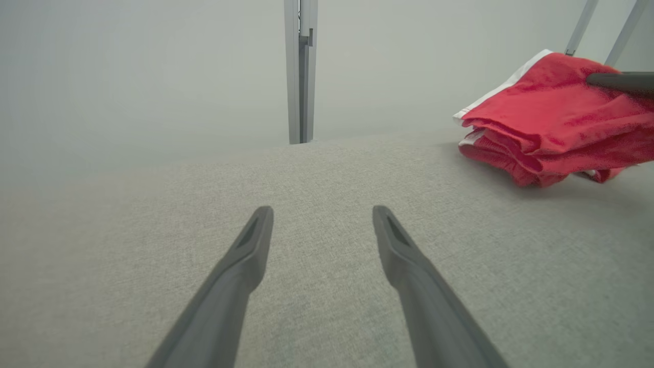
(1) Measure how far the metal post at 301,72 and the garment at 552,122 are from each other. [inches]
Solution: 19.7
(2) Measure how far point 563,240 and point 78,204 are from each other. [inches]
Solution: 16.7
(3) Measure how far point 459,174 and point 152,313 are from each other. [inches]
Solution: 11.8
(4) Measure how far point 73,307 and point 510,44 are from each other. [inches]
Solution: 42.1
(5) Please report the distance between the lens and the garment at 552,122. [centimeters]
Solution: 23.5
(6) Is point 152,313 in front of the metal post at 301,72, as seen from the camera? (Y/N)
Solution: Y
